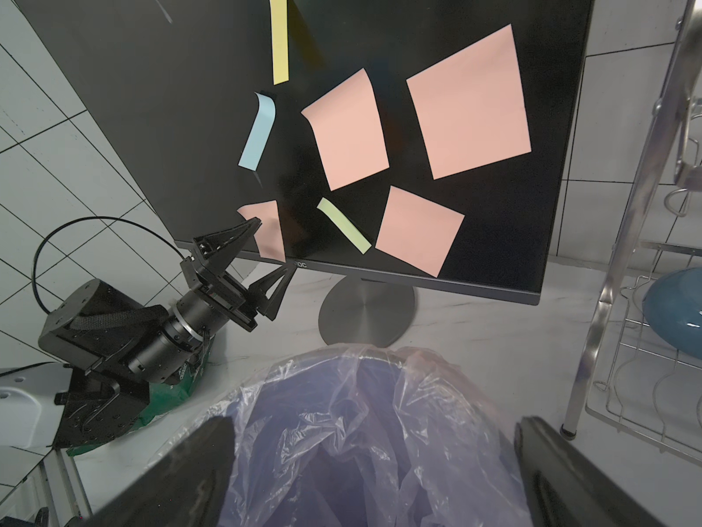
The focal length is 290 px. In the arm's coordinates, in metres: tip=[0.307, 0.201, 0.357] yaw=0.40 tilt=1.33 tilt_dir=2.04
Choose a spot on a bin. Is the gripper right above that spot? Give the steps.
Bin: pixel (327, 360)
Spot straight below the gripper: (429, 509)
Offset right in the image ≈ -0.056 m
Offset up in the image ≈ 0.073 m
Image right, in the arm's axes = (cos(yaw), sin(yaw)) = (cos(0.40), sin(0.40)) = (0.921, 0.389)
Image up, in the arm's axes = (-sin(yaw), cos(yaw)) = (-0.389, 0.921)
Move = offset right · image right + offset up · image up = -0.056 · (0.921, 0.389) + 0.073 · (-0.389, 0.921) = (-0.080, 0.045) m
Target = tip + move = (0.307, 0.201) + (-0.080, 0.045) = (0.227, 0.246) m
Distance to move = √((-0.080)² + 0.045²) = 0.092 m
Lined up (within 0.02 m)? 0.092 ≥ 0.02, so no
